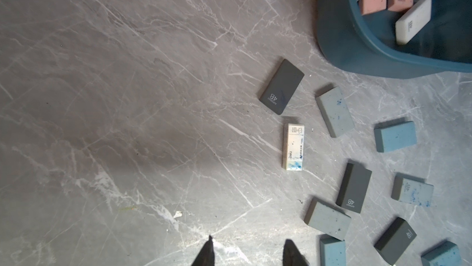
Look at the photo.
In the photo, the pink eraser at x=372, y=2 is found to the right of the gripper.
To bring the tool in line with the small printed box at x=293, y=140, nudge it right.
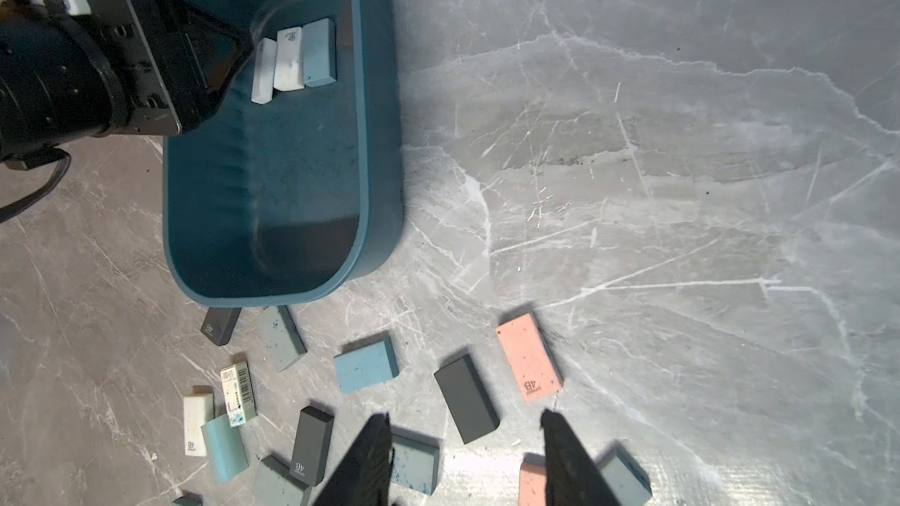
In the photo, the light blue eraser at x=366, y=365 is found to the left of the gripper.
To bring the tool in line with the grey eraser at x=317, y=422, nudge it left.
